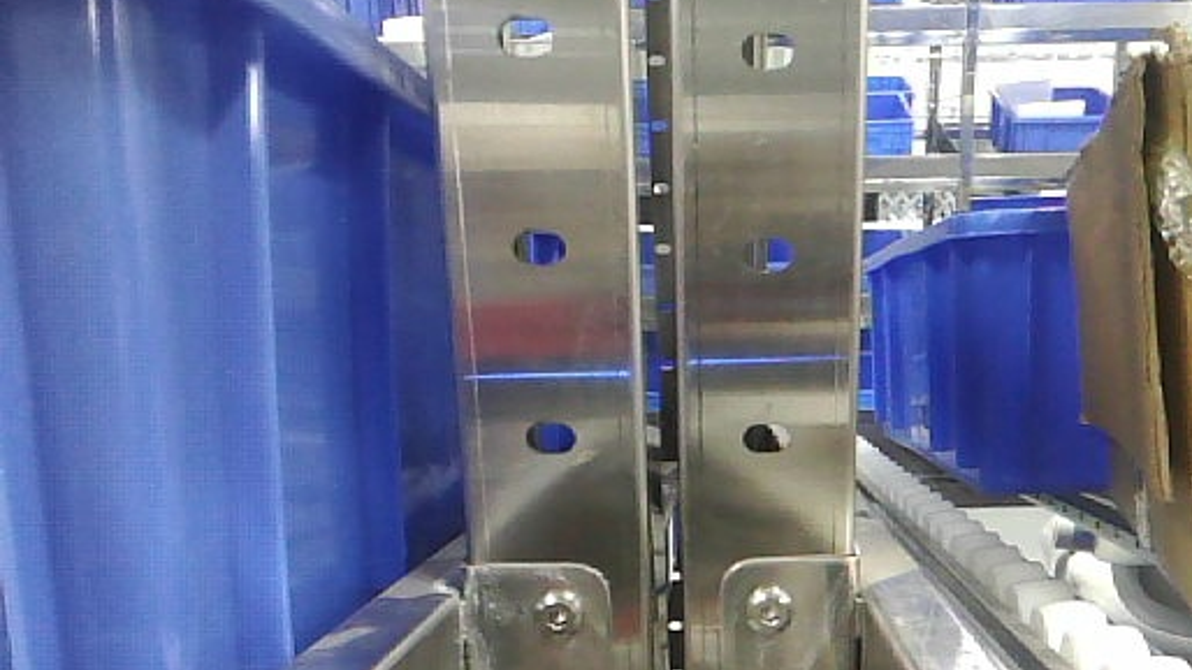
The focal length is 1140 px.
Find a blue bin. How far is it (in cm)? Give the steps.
Pixel: (970, 295)
Edges: (954, 220), (1003, 491)
Apparent size = sqrt((1003 - 954)**2 + (491 - 220)**2) = 275 px
Physical size ~ 17.1 cm
Depth = focal length * physical size / apparent size = 1140 * 17.1 / 275 = 70.9 cm
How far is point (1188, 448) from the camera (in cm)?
38.5
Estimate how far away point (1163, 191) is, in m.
0.367
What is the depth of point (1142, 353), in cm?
41.0
